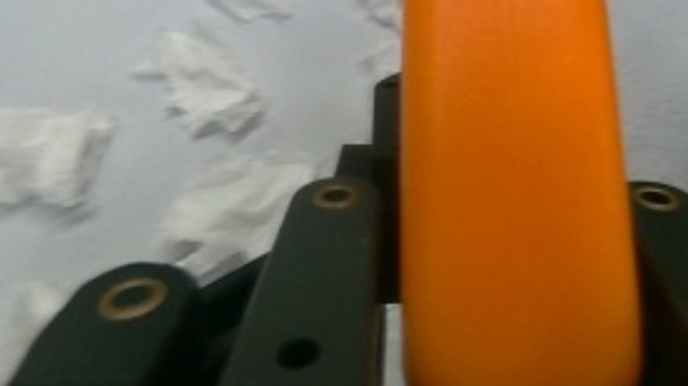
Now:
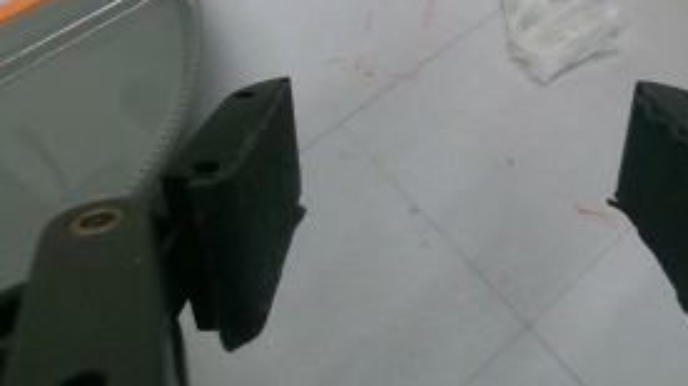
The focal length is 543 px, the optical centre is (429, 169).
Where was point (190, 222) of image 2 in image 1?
on the gripper
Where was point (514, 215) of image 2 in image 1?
out of view
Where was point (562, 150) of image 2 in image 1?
out of view
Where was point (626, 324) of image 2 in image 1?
out of view
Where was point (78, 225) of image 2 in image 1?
on the gripper
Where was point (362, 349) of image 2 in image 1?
out of view
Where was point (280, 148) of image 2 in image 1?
on the gripper
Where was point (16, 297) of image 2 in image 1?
on the gripper
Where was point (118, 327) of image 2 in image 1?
on the gripper
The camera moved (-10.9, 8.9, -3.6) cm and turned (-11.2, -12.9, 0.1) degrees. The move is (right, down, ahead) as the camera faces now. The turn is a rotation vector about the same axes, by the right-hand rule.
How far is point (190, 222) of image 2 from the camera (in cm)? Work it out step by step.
In image 1: it moves with the camera, so can't triangulate
Depth by eye ≈ 7.7 cm
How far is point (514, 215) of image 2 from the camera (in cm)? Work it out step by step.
In image 1: out of view, so can't triangulate
Depth by eye ≈ 17.2 cm
